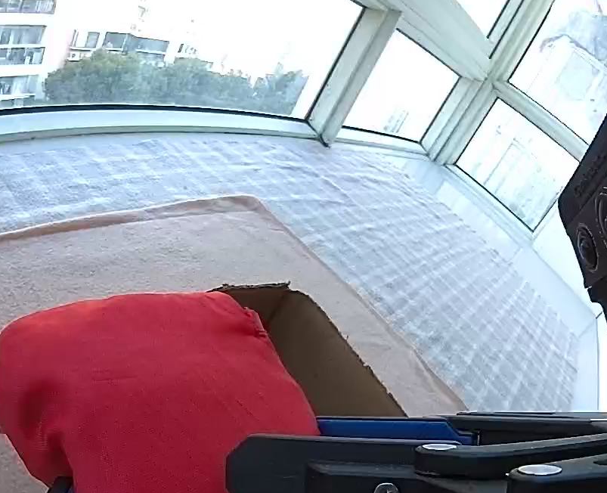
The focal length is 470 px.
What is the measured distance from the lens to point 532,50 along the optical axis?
1378 millimetres

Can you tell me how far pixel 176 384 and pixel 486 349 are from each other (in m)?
0.587

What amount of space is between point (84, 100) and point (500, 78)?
4.482 ft

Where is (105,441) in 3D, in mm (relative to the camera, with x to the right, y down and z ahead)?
(-46, 45, 94)

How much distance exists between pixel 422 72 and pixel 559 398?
3.130 feet

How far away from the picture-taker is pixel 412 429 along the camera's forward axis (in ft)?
0.470

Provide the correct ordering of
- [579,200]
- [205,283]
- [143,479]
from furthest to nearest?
1. [205,283]
2. [579,200]
3. [143,479]

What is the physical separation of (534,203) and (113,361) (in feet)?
5.386

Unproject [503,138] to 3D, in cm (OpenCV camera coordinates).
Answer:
(71.1, -40.7, 151.3)

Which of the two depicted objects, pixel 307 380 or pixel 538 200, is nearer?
pixel 307 380

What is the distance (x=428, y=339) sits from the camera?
0.539 meters

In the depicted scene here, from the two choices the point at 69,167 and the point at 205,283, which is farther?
the point at 69,167

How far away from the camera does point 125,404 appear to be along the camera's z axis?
4.02 inches

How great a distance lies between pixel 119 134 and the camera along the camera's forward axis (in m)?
0.597

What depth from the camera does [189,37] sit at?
643 millimetres

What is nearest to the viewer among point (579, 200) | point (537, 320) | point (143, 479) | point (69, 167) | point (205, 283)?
point (143, 479)

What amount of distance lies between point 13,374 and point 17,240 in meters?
0.283

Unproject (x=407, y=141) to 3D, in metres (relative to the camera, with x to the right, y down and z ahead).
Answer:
(0.348, -0.354, 1.485)

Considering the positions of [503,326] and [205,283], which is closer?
[205,283]

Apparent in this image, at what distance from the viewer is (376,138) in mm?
1259

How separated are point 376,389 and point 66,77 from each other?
1.719 ft

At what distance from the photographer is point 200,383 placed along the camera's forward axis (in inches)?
4.60

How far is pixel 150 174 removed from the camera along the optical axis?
53.4cm
